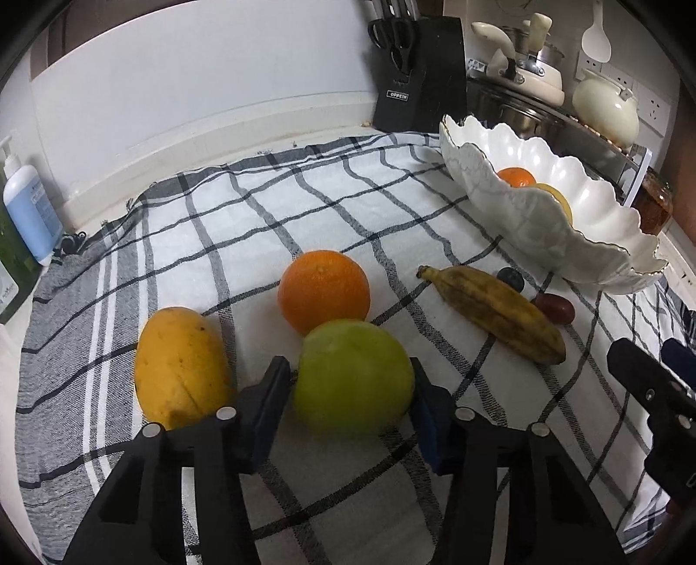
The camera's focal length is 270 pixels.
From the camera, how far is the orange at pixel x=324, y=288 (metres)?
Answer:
0.118
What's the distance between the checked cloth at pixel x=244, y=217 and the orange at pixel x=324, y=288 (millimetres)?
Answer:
131
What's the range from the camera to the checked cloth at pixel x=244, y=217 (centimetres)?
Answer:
20.6
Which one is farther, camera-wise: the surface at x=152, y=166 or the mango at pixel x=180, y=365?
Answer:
surface at x=152, y=166
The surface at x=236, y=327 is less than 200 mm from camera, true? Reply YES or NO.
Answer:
YES
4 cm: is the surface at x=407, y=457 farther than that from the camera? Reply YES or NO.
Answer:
YES
